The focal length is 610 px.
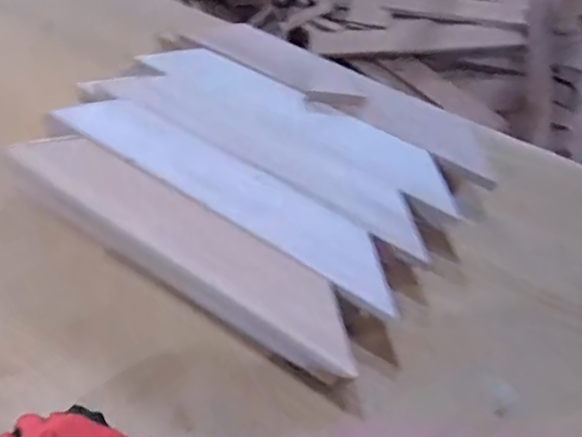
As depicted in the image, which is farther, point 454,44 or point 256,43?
point 454,44

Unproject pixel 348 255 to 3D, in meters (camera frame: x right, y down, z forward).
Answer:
(0.047, 0.031, 0.532)

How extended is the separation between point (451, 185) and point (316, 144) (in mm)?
137

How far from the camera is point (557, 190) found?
0.70 metres

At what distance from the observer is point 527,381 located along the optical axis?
0.58 meters

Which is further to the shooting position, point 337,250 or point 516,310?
point 516,310

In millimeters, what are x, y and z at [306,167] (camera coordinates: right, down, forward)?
(13, -51, 595)

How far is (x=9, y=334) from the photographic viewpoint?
0.56m

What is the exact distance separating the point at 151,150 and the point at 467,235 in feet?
1.10

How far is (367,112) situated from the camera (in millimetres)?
645

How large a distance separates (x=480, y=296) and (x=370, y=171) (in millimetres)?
168

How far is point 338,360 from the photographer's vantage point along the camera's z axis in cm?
47.4

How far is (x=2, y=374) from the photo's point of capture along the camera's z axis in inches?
21.29

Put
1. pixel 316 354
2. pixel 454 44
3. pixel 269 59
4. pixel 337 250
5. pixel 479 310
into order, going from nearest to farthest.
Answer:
pixel 316 354 → pixel 337 250 → pixel 479 310 → pixel 269 59 → pixel 454 44

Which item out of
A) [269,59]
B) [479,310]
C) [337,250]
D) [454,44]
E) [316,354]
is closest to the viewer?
[316,354]

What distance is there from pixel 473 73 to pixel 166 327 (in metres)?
1.55

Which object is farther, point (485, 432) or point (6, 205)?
point (6, 205)

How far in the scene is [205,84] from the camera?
0.66 meters

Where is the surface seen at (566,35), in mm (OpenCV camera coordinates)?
(799, -538, 1841)

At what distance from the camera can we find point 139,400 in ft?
1.72

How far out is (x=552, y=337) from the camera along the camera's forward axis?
61.6 cm

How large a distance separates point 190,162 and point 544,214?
1.255ft

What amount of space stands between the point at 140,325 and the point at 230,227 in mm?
133
